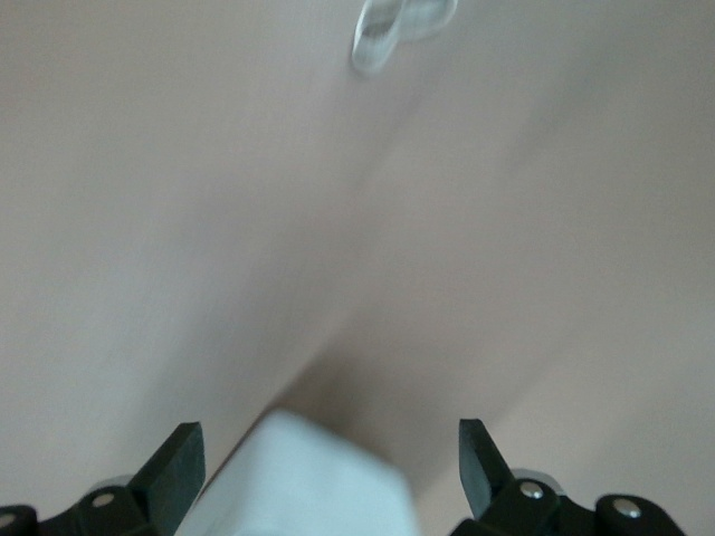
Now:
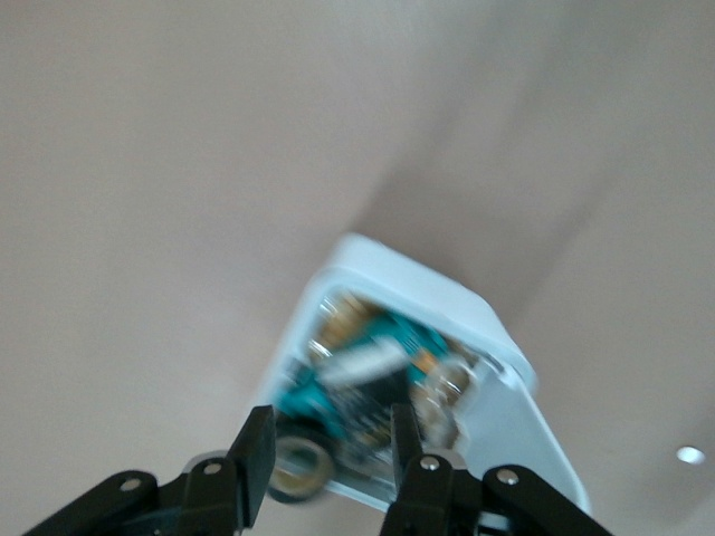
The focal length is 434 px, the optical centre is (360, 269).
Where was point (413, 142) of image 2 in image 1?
[352, 333]
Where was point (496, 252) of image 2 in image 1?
[421, 436]
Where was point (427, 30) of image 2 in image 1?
[380, 232]
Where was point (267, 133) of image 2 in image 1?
[193, 307]
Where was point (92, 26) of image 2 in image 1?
out of view
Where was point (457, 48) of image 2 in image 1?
[408, 252]
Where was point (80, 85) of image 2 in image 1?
out of view
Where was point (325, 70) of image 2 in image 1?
[266, 255]
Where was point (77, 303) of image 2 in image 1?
out of view
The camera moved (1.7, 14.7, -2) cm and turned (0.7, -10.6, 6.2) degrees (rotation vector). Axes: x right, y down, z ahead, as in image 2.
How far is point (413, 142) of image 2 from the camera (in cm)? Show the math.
Match in image 1: (352, 333)
Lens distortion: small
Without the rotation = (352, 333) rotated by (-0.7, 10.6, -6.2) degrees = (440, 336)
Parallax in y = 336 - 142 = 194 px
Pixels from centre = 336 - 269 = 67 px
Depth = (focal length * move down - pixels from centre * move ahead) / parallax = (434 * 14.7 - 67 * (-2)) / 194 = (6379.8 - (-134)) / 194 = 6513.8 / 194 = 33.6 cm
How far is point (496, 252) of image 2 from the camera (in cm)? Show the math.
Match in image 1: (421, 436)
Lens distortion: small
Without the rotation = (421, 436) rotated by (-0.7, 10.6, -6.2) degrees = (526, 438)
Parallax in y = 438 - 252 = 186 px
Pixels from centre = 438 - 269 = 169 px
Depth = (focal length * move down - pixels from centre * move ahead) / parallax = (434 * 14.7 - 169 * (-2)) / 186 = (6379.8 - (-338)) / 186 = 6717.8 / 186 = 36.1 cm
